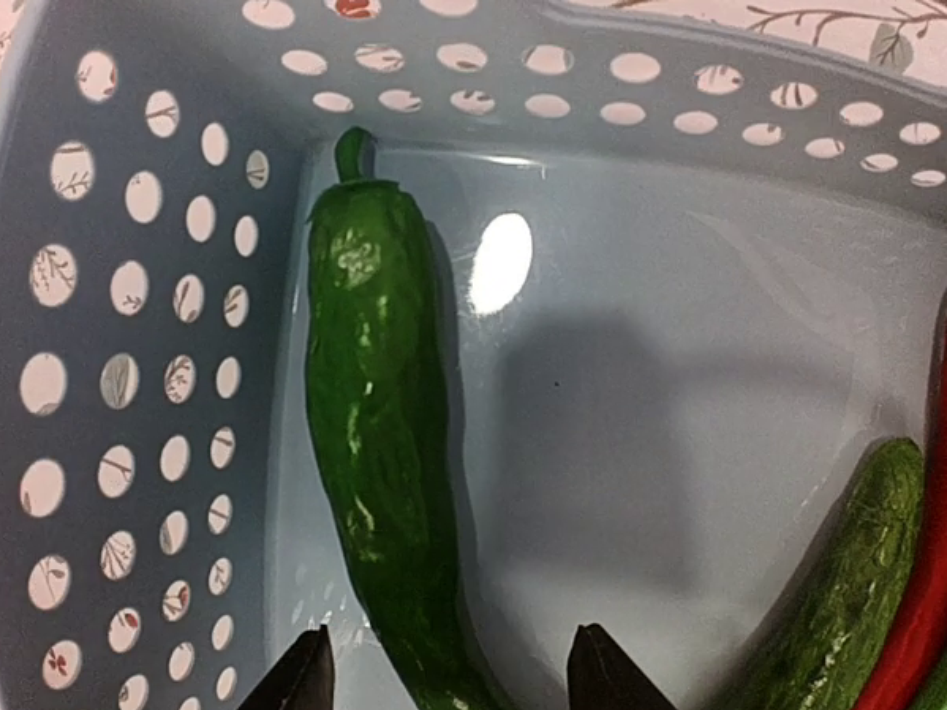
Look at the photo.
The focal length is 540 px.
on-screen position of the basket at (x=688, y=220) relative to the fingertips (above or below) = above
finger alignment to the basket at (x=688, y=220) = 5.3 centimeters to the right, 7.2 centimeters up
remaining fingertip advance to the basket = 4.9 centimeters
